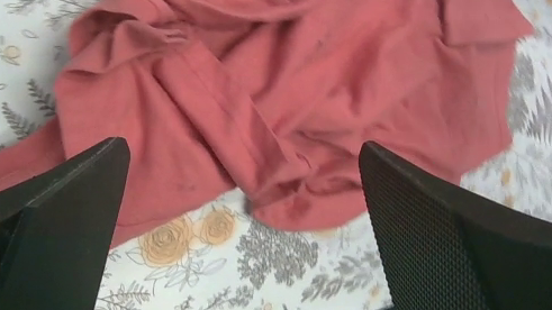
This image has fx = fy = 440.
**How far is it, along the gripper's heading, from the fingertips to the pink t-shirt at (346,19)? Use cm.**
21.2 cm

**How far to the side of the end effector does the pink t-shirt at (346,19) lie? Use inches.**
right 3.5 in

